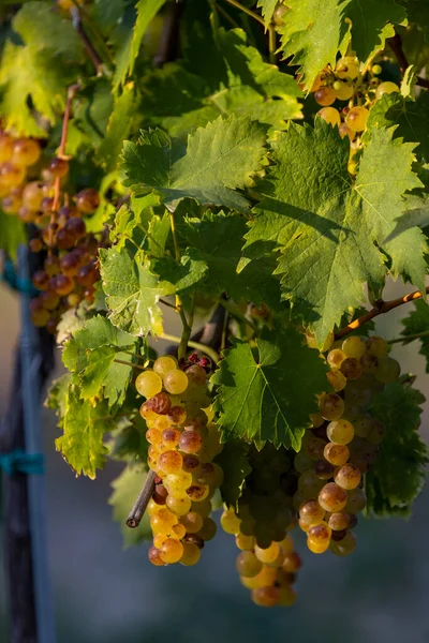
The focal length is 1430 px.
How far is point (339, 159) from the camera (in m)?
1.03
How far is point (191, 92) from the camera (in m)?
1.23
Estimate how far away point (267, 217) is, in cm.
99.9
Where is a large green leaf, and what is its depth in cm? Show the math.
Location: (333, 219)
Endpoints: (320, 341), (343, 141)
Span in the image = √((343 − 320)² + (341 − 141)²) = 201 px
True span ≈ 14.1 cm
Depth = focal length × true span ÷ span in the image = 1430 × 14.1 ÷ 201 = 100.3 cm
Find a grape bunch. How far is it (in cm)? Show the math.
Location: (341, 446)
Endpoints: (317, 553), (367, 339)
Span in the image = √((367 − 317)² + (553 − 339)²) = 220 px
True span ≈ 16.6 cm
Depth = focal length × true span ÷ span in the image = 1430 × 16.6 ÷ 220 = 107.9 cm
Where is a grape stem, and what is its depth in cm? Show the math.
Location: (142, 502)
Endpoints: (130, 528), (153, 472)
Span in the image = √((153 − 130)² + (528 − 472)²) = 61 px
True span ≈ 4.4 cm
Depth = focal length × true span ÷ span in the image = 1430 × 4.4 ÷ 61 = 103.1 cm
